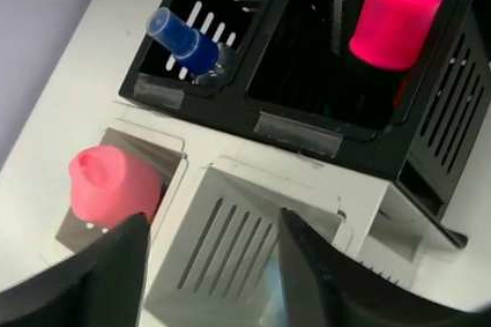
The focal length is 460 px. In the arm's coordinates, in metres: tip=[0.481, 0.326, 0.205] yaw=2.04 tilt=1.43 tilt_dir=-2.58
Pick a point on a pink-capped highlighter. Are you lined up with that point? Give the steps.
Pink-capped highlighter: at (391, 14)
Going straight down, the gripper lands at: (387, 312)
Offset right in the image ~ 0.067 m
Offset up in the image ~ 0.069 m
Image right, in the arm's axes = (cos(yaw), sin(yaw)) = (cos(2.04), sin(2.04)) = (-0.452, 0.892)
Image up, in the arm's axes = (-sin(yaw), cos(yaw)) = (-0.892, -0.452)
Move = offset right * image right + offset up * image up = 0.067 * (-0.452, 0.892) + 0.069 * (-0.892, -0.452) = (-0.092, 0.029) m
Goal = tip + move = (0.481, 0.326) + (-0.092, 0.029) = (0.389, 0.355) m
Distance to move = sqrt((-0.092)**2 + 0.029**2) = 0.096 m
Lined up (within 0.02 m)? 0.096 >= 0.02, so no
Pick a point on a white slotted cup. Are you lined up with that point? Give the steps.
White slotted cup: at (227, 269)
Going straight down, the gripper lands at: (387, 312)
Offset right in the image ~ -0.055 m
Offset up in the image ~ 0.015 m
Image right, in the arm's axes = (cos(yaw), sin(yaw)) = (cos(2.04), sin(2.04)) = (-0.452, 0.892)
Image up, in the arm's axes = (-sin(yaw), cos(yaw)) = (-0.892, -0.452)
Move = offset right * image right + offset up * image up = -0.055 * (-0.452, 0.892) + 0.015 * (-0.892, -0.452) = (0.011, -0.056) m
Goal = tip + move = (0.481, 0.326) + (0.011, -0.056) = (0.492, 0.270) m
Distance to move = sqrt(0.011**2 + (-0.056)**2) = 0.057 m
Lined up (within 0.02 m)? 0.057 >= 0.02, so no
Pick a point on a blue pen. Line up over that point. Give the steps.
Blue pen: at (186, 42)
Going straight down, the gripper lands at: (387, 312)
Offset right in the image ~ -0.039 m
Offset up in the image ~ 0.123 m
Image right, in the arm's axes = (cos(yaw), sin(yaw)) = (cos(2.04), sin(2.04)) = (-0.452, 0.892)
Image up, in the arm's axes = (-sin(yaw), cos(yaw)) = (-0.892, -0.452)
Move = offset right * image right + offset up * image up = -0.039 * (-0.452, 0.892) + 0.123 * (-0.892, -0.452) = (-0.092, -0.090) m
Goal = tip + move = (0.481, 0.326) + (-0.092, -0.090) = (0.389, 0.236) m
Distance to move = sqrt((-0.092)**2 + (-0.090)**2) = 0.129 m
Already lined up (within 0.02 m)? 0.129 >= 0.02, so no
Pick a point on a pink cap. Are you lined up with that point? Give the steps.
Pink cap: at (113, 185)
Going straight down, the gripper lands at: (387, 312)
Offset right in the image ~ -0.078 m
Offset up in the image ~ 0.046 m
Image right, in the arm's axes = (cos(yaw), sin(yaw)) = (cos(2.04), sin(2.04)) = (-0.452, 0.892)
Image up, in the arm's axes = (-sin(yaw), cos(yaw)) = (-0.892, -0.452)
Move = offset right * image right + offset up * image up = -0.078 * (-0.452, 0.892) + 0.046 * (-0.892, -0.452) = (-0.006, -0.090) m
Goal = tip + move = (0.481, 0.326) + (-0.006, -0.090) = (0.475, 0.236) m
Distance to move = sqrt((-0.006)**2 + (-0.090)**2) = 0.090 m
Lined up (within 0.02 m)? 0.090 >= 0.02, so no
